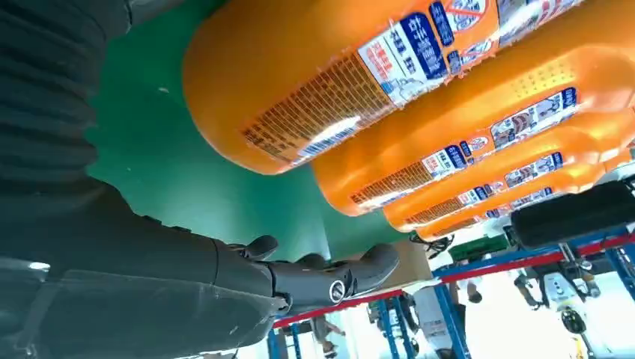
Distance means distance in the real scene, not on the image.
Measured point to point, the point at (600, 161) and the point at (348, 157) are 25.0 centimetres apart.
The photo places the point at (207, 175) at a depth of 29.7 centimetres.
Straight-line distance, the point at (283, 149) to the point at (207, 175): 16.2 centimetres.
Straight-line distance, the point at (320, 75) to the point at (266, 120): 3.1 centimetres.
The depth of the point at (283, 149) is 15.9 centimetres.
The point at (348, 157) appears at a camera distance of 23.9 centimetres.
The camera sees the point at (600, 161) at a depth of 30.1 centimetres.
